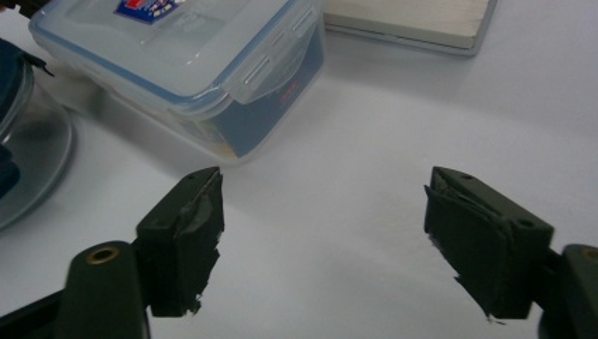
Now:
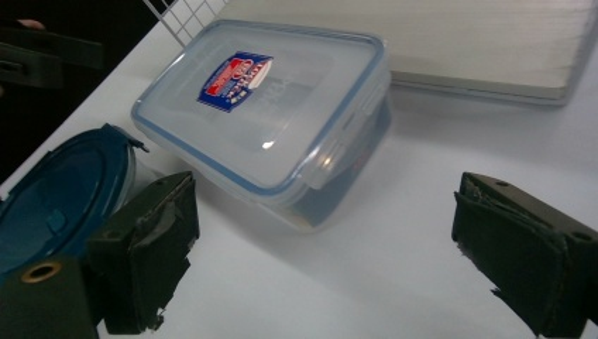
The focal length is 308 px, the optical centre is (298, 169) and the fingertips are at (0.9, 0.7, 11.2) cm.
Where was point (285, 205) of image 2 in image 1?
[205, 117]
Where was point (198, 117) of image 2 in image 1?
[114, 30]
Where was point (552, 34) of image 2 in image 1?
out of view
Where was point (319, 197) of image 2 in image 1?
[244, 122]
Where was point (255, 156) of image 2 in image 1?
[175, 67]
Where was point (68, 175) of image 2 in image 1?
out of view
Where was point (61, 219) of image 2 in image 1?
out of view
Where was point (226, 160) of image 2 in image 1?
[142, 71]
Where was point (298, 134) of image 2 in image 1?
[223, 48]
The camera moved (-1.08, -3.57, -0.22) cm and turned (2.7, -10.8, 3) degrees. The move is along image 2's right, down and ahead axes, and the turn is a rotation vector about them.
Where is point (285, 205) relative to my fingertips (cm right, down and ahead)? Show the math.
In image 1: (205, 117)
Lens distortion: small
Without the rotation = (205, 117) rotated by (-2.7, 10.8, -3) degrees = (264, 137)
Shift in y = 137 − 205 = -68 px
Pixels from centre = 137 − 169 = -32 px
Depth = (focal length × move down − pixels from centre × move ahead) / shift = (308 × (-3.57) − (-32) × (-0.22)) / (-68) = (-1099.56 − 7.04) / (-68) = -1106.6 / (-68) = 16.3 cm
Right of the camera = (x − centre x) × depth / focal length = (285 − 298) × 16.3 / 308 = -0.7 cm
Down from the camera = (y − centre y) × depth / focal length = (205 − 169) × 16.3 / 308 = 1.9 cm
From the fingertips = (right, down, depth) − fingertips = (-0.7, 1.9, 16.3) − (0.9, 0.7, 11.2) = (-1.6, 1.2, 5.1) cm
Between the fingers? no
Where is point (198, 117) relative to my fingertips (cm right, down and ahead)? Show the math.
In image 1: (114, 30)
Lens distortion: small
Without the rotation = (114, 30) rotated by (-2.7, 10.8, -3) degrees = (182, 66)
Shift in y = 66 − 117 = -51 px
Pixels from centre = 66 − 169 = -103 px
Depth = (focal length × move down − pixels from centre × move ahead) / shift = (308 × (-3.57) − (-103) × (-0.22)) / (-51) = (-1099.56 − 22.66) / (-51) = -1122.22 / (-51) = 22.0 cm
Right of the camera = (x − centre x) × depth / focal length = (198 − 298) × 22.0 / 308 = -7.1 cm
Down from the camera = (y − centre y) × depth / focal length = (117 − 169) × 22.0 / 308 = -3.7 cm
From the fingertips = (right, down, depth) − fingertips = (-7.1, -3.7, 22.0) − (0.9, 0.7, 11.2) = (-8.0, -4.4, 10.8) cm
Between the fingers? no
